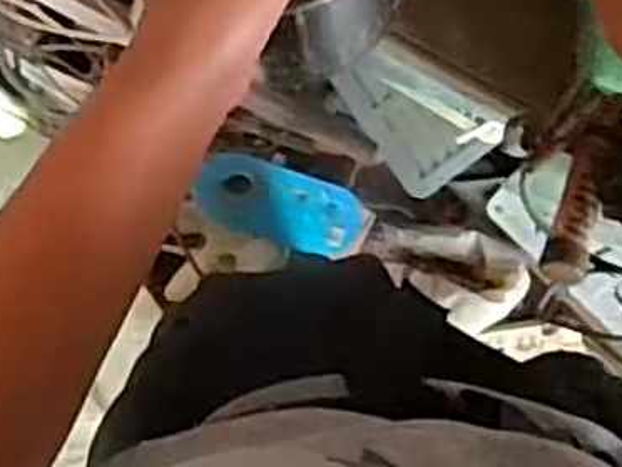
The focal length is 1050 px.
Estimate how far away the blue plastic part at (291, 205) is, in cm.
109.8
